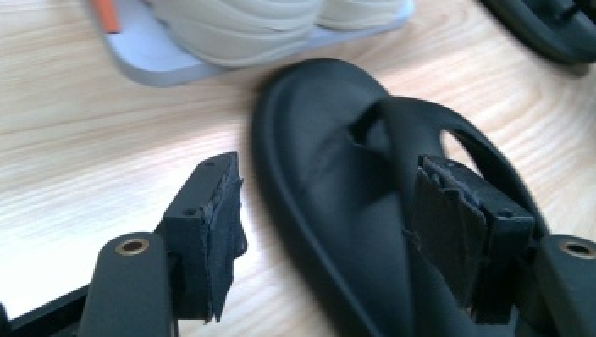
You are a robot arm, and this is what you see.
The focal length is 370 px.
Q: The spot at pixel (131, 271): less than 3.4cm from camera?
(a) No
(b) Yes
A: a
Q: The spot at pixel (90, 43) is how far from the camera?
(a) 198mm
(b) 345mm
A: a
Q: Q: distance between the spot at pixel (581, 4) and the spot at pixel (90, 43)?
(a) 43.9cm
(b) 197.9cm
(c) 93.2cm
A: a
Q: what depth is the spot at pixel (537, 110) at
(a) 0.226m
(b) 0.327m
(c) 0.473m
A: b
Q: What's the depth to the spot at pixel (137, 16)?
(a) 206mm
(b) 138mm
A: a
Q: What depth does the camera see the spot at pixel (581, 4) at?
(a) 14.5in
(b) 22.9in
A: a
